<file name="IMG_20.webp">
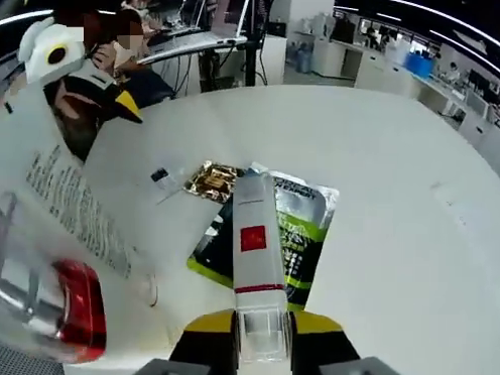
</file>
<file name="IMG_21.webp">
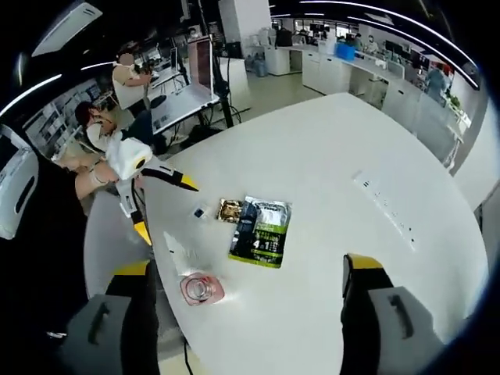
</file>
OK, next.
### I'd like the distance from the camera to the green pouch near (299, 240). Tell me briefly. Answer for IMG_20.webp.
Around 20.9 centimeters.

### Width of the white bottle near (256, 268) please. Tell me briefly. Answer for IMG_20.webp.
Somewhere near 2.7 centimeters.

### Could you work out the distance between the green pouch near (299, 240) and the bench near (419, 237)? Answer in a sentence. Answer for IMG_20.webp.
It comes to 16.7 centimeters.

